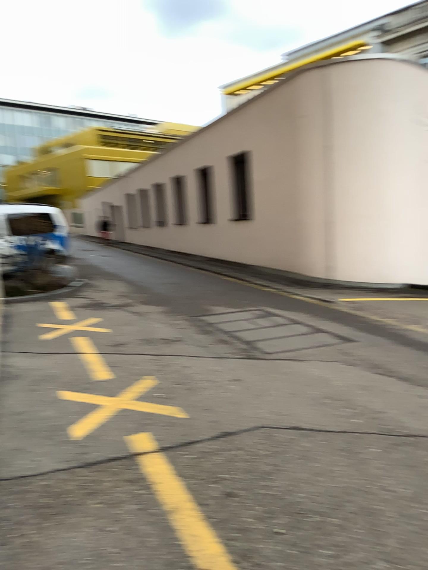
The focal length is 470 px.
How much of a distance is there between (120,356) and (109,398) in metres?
1.14

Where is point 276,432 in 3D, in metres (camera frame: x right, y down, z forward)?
(0.44, 1.05, 3.24)

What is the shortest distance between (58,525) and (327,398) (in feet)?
7.42

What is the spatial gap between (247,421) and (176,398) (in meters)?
0.71

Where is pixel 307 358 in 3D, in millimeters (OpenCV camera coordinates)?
(964, 814, 4809)

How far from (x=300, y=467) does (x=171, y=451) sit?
32.0 inches

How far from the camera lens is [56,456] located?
116 inches

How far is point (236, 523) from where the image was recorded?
2.29 m

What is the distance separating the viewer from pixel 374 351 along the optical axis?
4.94 m

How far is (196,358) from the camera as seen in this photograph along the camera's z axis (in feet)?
16.1

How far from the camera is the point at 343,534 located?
2.19m

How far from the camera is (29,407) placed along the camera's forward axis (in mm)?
3715

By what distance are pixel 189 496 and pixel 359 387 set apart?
2.04 metres

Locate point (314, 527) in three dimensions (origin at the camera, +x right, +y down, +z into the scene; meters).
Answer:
(0.48, 1.18, 2.24)

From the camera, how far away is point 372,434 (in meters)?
3.17

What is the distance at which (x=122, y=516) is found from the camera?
235 cm

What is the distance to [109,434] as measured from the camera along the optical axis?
10.7ft
